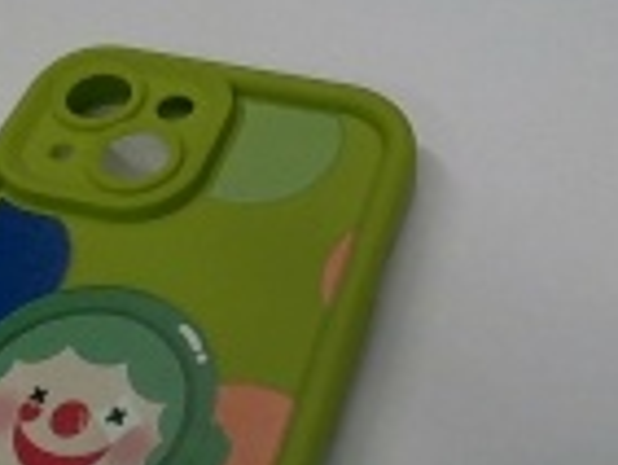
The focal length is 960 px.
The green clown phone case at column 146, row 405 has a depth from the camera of 14 cm.
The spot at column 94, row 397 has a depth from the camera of 14 cm.
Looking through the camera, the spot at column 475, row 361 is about 15 cm away.
